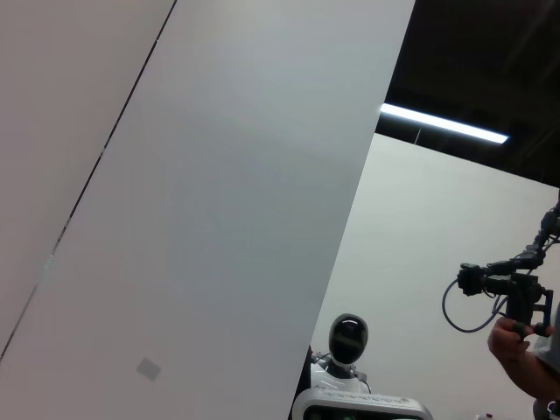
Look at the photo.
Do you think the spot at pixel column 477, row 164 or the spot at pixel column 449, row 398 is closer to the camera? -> The spot at pixel column 449, row 398
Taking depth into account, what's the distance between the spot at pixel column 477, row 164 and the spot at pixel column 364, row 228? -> 93 cm
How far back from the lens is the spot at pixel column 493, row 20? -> 335 cm
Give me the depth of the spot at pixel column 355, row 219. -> 342 cm
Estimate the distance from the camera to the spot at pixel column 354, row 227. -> 339 cm
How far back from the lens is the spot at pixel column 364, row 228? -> 339 cm
